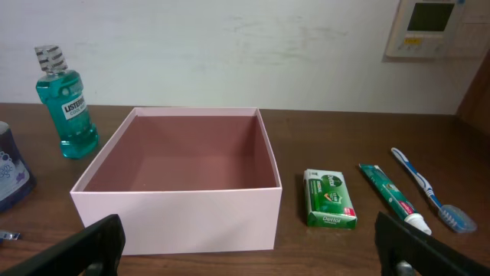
For a grab at the centre of this view, which way should the robot correct to get the toothpaste tube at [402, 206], right or left? Return JSON.
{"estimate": "right"}
Of the right or left border of the picture, which does the toothpaste tube sit nearer to? Return JSON.
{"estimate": "right"}
